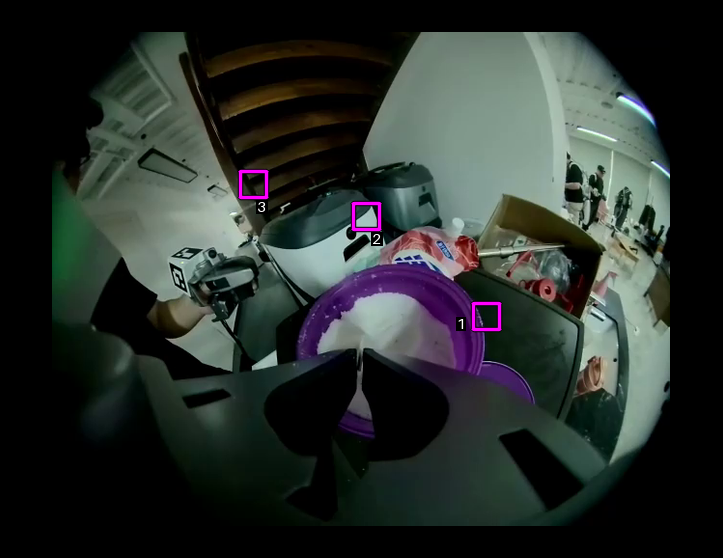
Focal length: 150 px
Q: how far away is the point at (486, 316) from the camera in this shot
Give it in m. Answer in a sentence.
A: The z-distance from the camera to the point at (486, 316) is 0.240 m.
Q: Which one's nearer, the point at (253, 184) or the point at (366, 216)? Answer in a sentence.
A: Checking the point at (253, 184) against the point at (366, 216), the one with less depth is the point at (366, 216).
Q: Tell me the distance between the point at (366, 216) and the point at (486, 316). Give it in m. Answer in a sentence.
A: The straight-line distance between the point at (366, 216) and the point at (486, 316) is 0.573 m.
